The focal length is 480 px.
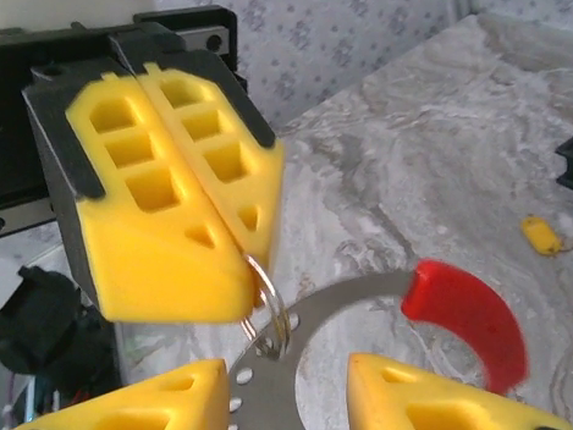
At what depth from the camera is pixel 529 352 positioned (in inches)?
14.96

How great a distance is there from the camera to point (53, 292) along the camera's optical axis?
0.466m

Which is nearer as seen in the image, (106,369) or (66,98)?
(66,98)

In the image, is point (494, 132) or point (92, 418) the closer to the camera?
point (92, 418)

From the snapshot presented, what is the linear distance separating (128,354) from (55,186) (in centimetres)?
47.7

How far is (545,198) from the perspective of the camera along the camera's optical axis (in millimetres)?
477

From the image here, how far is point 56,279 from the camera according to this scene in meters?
0.477

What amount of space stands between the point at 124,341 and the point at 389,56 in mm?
643

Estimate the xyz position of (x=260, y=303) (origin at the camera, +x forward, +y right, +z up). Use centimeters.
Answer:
(10.4, -0.6, -1.9)

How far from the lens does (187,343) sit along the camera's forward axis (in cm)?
52.1

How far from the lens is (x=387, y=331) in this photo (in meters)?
0.440

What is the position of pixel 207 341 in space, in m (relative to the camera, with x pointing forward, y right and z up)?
(0.512, -0.085, -0.135)

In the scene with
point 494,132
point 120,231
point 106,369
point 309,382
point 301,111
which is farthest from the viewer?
point 301,111

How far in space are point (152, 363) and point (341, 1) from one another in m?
0.612

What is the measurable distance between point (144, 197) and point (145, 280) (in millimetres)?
18

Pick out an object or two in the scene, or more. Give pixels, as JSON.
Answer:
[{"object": "small wire ring", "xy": [271, 298]}]

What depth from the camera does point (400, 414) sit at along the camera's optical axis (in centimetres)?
6.9

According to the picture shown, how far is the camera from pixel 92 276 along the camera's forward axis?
0.104 m
